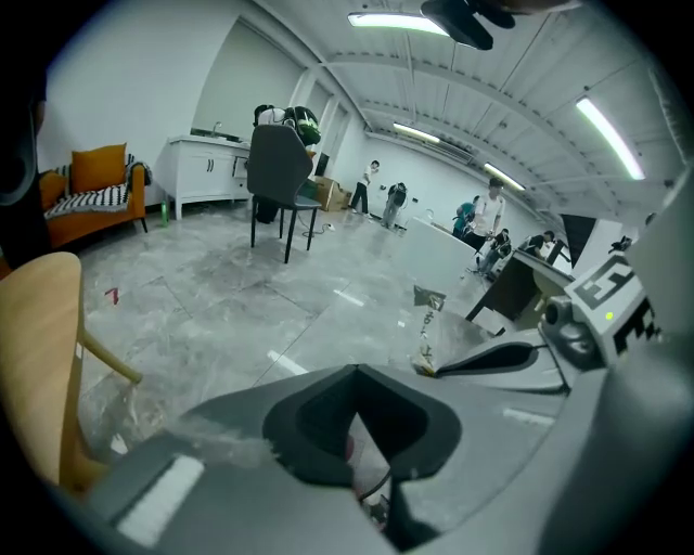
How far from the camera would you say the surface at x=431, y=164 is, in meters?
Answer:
3.600
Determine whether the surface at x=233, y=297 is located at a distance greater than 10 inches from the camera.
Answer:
Yes
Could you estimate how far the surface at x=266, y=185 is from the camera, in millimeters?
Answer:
799
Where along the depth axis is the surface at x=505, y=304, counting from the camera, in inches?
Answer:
43.8
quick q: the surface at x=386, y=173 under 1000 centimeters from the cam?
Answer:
Yes
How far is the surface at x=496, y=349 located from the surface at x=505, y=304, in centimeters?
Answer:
156.5
